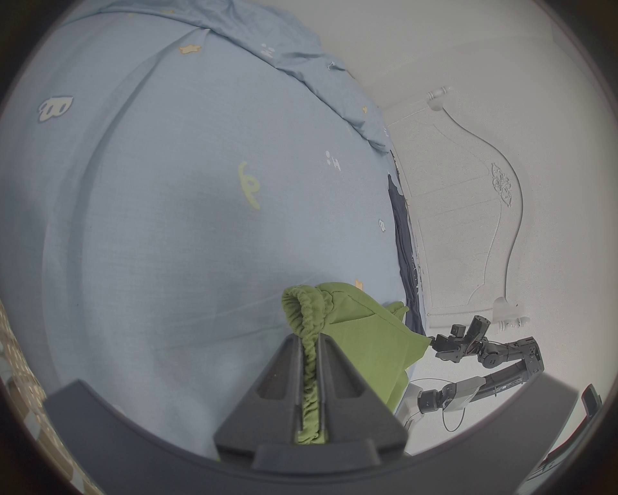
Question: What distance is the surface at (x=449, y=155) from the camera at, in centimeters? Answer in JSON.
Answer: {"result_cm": 67.2}

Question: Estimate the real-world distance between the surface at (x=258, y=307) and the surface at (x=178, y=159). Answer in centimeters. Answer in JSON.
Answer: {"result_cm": 14.5}

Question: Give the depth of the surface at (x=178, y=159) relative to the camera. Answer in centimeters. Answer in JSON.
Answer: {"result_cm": 10.6}

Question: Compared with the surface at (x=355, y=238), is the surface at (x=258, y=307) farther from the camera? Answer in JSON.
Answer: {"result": false}

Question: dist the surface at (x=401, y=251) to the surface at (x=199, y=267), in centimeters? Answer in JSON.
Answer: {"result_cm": 59.3}

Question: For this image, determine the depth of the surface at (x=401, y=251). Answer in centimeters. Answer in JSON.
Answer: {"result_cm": 54.1}

